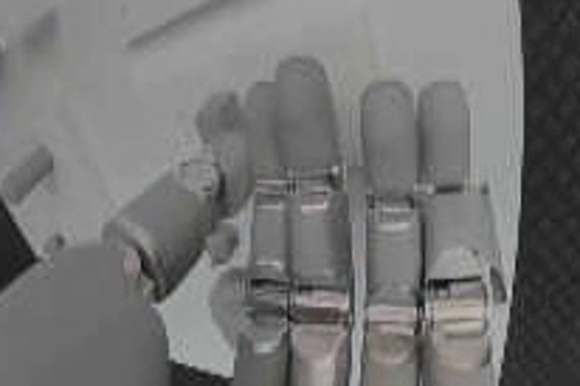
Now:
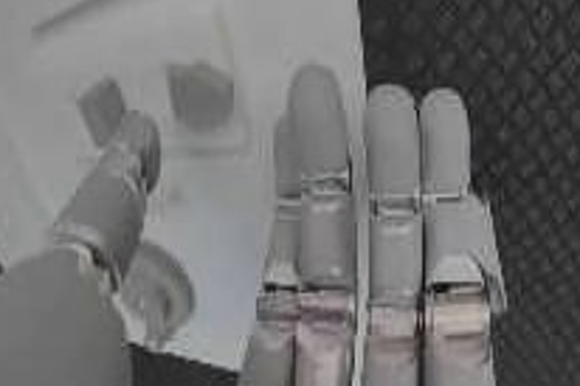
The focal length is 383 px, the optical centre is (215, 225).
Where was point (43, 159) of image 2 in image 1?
[138, 185]
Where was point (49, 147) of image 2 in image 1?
[146, 173]
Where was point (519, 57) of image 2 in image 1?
out of view
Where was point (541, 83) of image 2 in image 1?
out of view
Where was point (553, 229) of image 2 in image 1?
out of view
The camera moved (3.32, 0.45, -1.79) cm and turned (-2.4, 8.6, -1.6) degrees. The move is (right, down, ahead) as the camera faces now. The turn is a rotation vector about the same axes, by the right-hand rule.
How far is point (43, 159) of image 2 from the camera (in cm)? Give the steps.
Match in image 1: (138, 185)
Lens distortion: too large to triangulate
Depth by eye ≈ 23.1 cm
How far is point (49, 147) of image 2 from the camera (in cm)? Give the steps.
Match in image 1: (146, 173)
Lens distortion: too large to triangulate
Depth by eye ≈ 22.2 cm
